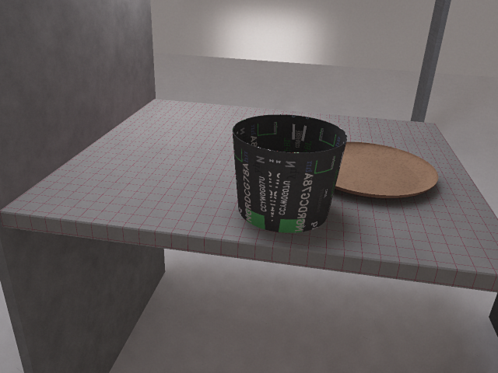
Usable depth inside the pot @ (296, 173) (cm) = 13
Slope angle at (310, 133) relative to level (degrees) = 85
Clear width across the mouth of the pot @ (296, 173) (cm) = 17
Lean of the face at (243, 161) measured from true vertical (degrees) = 6
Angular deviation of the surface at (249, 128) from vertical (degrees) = 5
